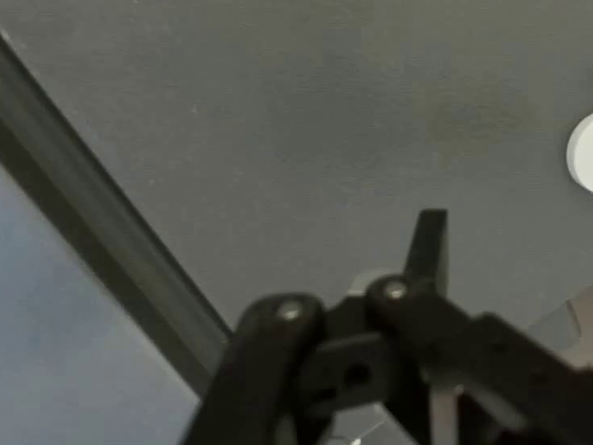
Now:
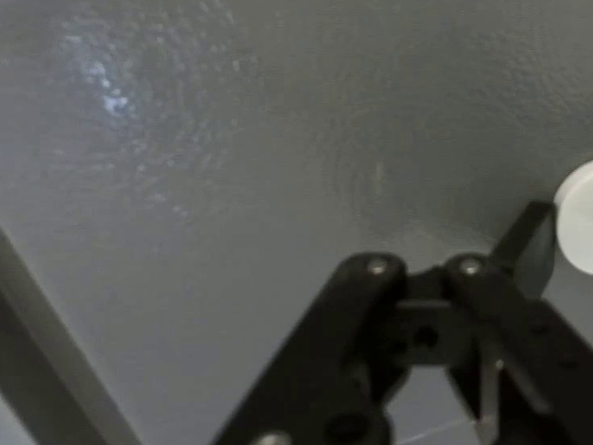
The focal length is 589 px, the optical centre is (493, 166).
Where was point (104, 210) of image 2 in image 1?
[242, 218]
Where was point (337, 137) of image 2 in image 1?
[398, 133]
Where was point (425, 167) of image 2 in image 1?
[460, 143]
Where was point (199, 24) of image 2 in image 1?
[296, 70]
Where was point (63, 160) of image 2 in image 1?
[211, 185]
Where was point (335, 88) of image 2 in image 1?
[392, 98]
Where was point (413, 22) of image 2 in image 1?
[438, 42]
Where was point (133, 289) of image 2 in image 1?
[267, 274]
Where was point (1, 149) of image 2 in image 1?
[166, 185]
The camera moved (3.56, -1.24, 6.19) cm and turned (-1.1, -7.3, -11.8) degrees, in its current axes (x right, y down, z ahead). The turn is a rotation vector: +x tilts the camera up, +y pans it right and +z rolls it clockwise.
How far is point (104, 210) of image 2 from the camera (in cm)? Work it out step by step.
In image 1: (242, 218)
Lens distortion: small
Corrected for the turn = (242, 218) rotated by (1.1, 7.3, 11.8) degrees = (322, 162)
Parallax in x = 322 - 104 = 218 px
Pixels from centre = 322 - 493 = -171 px
Depth = (focal length * move right - pixels from centre * move ahead) / parallax = (589 * 3.56 - (-171) * 6.19) / 218 = (2096.84 - (-1058.49)) / 218 = 3155.33 / 218 = 14.5 cm
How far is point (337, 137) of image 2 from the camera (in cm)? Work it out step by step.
In image 1: (398, 133)
Lens distortion: small
Corrected for the turn = (398, 133) rotated by (1.1, 7.3, 11.8) degrees = (483, 111)
Parallax in x = 483 - 337 = 146 px
Pixels from centre = 483 - 493 = -10 px
Depth = (focal length * move right - pixels from centre * move ahead) / parallax = (589 * 3.56 - (-10) * 6.19) / 146 = (2096.84 - (-61.9)) / 146 = 2158.74 / 146 = 14.8 cm
